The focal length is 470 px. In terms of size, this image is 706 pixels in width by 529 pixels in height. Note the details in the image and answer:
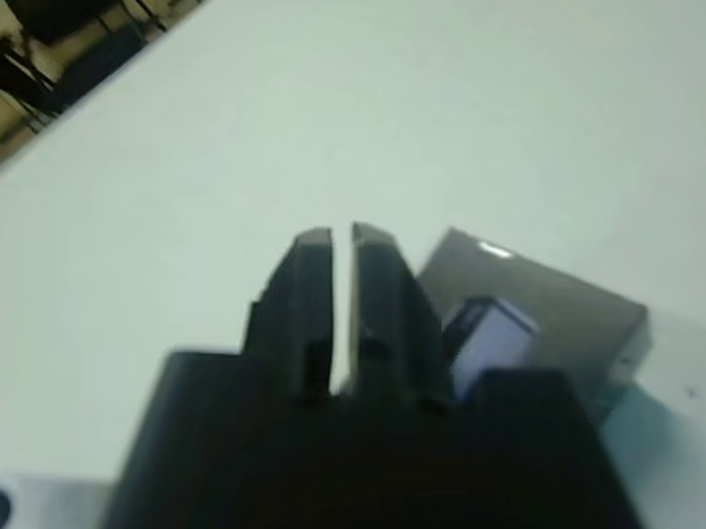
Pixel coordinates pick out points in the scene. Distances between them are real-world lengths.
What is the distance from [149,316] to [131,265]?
5.9 cm

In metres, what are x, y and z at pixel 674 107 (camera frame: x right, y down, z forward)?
(0.134, -0.066, 0.200)

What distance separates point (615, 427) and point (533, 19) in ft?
0.791

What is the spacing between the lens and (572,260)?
6.93 inches

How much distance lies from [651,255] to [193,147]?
1.064 ft

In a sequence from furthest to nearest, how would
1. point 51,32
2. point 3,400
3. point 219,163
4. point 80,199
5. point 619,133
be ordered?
point 51,32 > point 80,199 > point 219,163 > point 3,400 > point 619,133

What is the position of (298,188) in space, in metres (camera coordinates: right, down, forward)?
(-0.032, -0.045, 0.279)

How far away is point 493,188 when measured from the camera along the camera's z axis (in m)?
0.215

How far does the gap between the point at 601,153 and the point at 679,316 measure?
8.3 cm

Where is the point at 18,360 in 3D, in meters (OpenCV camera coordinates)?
(-0.214, 0.062, 0.293)

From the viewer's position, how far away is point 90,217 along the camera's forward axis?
377mm

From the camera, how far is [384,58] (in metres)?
0.329

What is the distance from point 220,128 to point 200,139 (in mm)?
20

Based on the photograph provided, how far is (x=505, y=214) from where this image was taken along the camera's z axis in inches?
7.98

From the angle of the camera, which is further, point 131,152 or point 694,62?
point 131,152

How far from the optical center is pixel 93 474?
21.1 centimetres

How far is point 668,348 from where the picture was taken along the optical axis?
5.64 inches

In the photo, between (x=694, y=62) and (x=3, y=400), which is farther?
(x=3, y=400)

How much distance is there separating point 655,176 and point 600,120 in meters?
0.043

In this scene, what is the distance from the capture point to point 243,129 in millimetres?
356

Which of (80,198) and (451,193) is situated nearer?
(451,193)

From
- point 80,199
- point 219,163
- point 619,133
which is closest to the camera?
point 619,133

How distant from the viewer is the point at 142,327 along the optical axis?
0.856 ft
